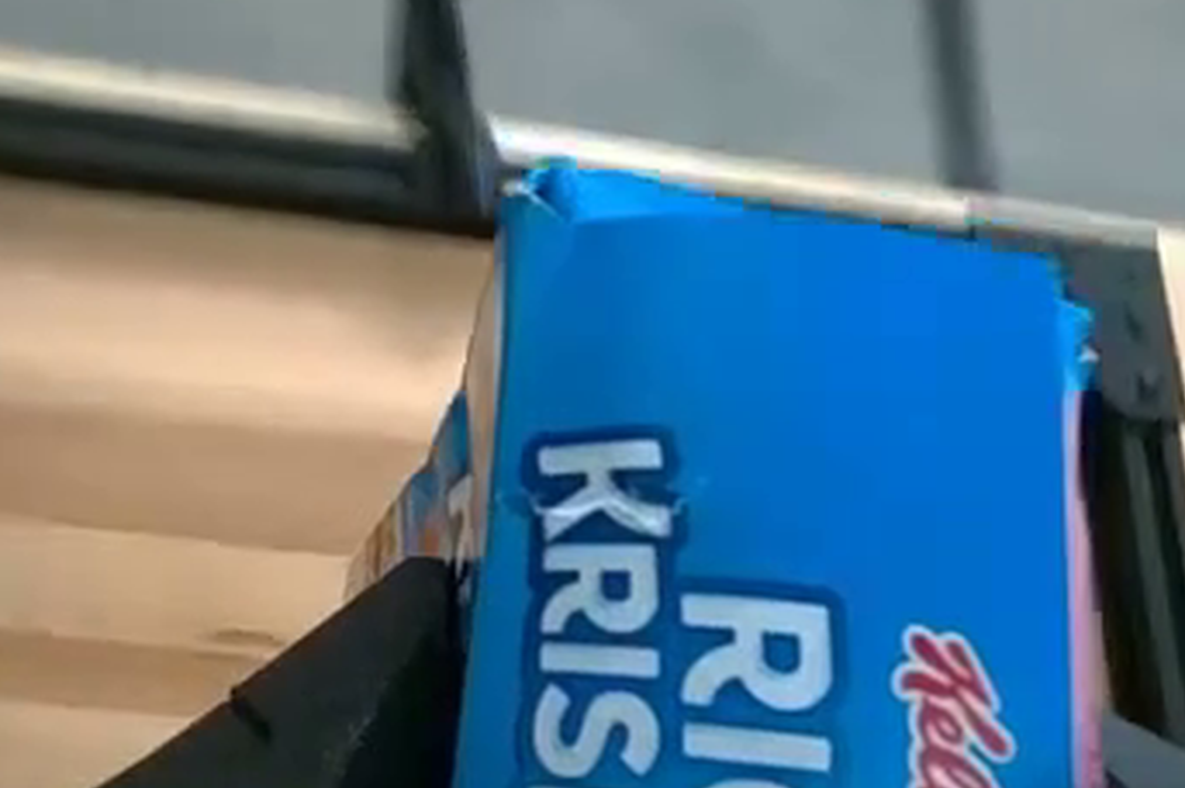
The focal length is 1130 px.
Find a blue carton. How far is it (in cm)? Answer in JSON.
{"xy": [744, 485], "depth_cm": 6.8}
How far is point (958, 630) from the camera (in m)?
0.065
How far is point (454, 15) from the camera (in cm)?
30.7
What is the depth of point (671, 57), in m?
1.491
